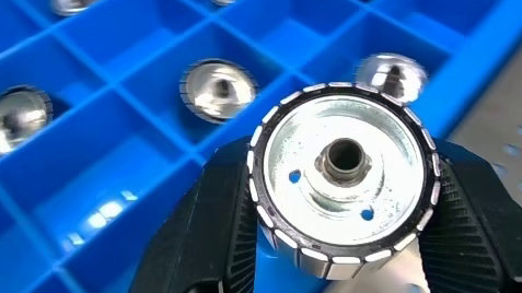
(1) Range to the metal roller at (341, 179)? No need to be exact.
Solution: 0.08 meters
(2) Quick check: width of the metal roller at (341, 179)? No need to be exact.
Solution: 0.04 meters
